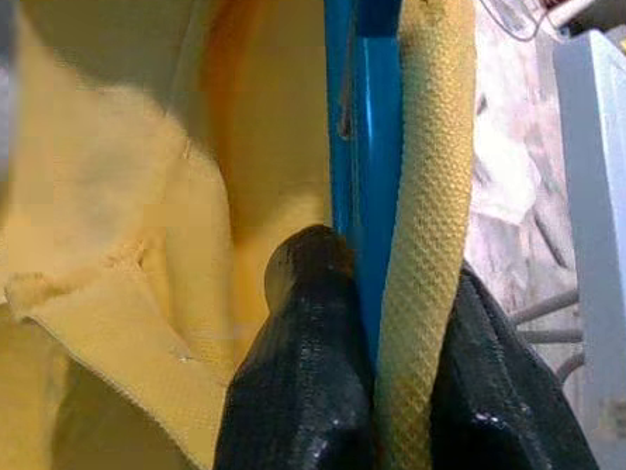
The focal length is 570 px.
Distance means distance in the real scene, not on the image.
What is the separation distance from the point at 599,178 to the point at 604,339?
14.9 centimetres

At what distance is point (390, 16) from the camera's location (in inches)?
2.62

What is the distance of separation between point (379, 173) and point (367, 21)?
18 mm

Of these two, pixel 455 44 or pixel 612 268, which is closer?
pixel 455 44

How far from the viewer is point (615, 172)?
52.0cm

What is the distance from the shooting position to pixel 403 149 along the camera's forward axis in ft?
0.21

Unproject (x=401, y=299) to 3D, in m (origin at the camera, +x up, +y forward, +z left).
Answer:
(-0.007, 0.060, -0.009)

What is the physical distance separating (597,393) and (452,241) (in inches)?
18.92

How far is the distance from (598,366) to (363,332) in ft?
1.57

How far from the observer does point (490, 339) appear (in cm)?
6.1

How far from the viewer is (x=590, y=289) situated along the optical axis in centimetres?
49.6

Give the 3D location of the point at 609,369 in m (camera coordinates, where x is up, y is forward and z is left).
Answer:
(-0.112, 0.464, -0.246)

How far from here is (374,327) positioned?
6.4 centimetres

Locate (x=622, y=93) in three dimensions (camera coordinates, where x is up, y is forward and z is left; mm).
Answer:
(146, 580, -319)

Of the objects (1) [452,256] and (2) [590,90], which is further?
(2) [590,90]

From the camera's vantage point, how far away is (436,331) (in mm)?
60

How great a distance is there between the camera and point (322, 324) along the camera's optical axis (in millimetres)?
63

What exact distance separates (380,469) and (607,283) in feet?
1.61

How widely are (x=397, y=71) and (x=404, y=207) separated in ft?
0.06

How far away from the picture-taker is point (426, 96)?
0.07 m
